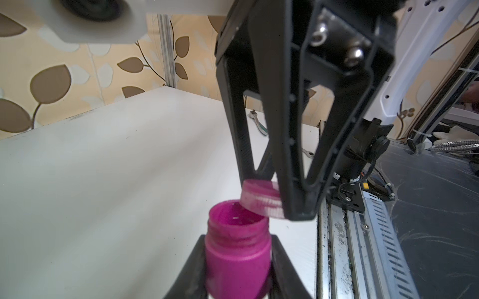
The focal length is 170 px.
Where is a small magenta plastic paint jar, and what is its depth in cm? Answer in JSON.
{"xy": [245, 281], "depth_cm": 6.5}
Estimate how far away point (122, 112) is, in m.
0.544
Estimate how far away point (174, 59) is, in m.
0.787
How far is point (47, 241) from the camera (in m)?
0.232
